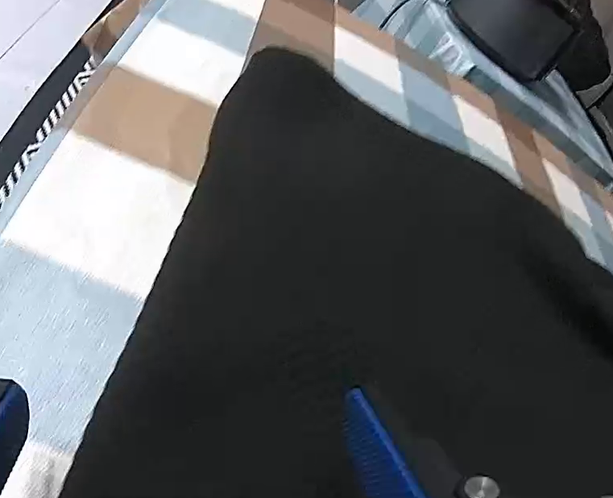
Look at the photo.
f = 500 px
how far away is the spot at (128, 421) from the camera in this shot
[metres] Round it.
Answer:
Around 0.15m
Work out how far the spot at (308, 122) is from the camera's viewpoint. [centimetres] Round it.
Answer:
Around 29cm
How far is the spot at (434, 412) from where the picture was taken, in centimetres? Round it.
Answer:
Around 22cm
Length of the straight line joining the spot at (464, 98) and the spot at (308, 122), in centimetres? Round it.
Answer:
Around 30cm
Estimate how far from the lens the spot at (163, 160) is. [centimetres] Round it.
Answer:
Around 24cm
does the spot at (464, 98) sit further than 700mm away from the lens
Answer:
No
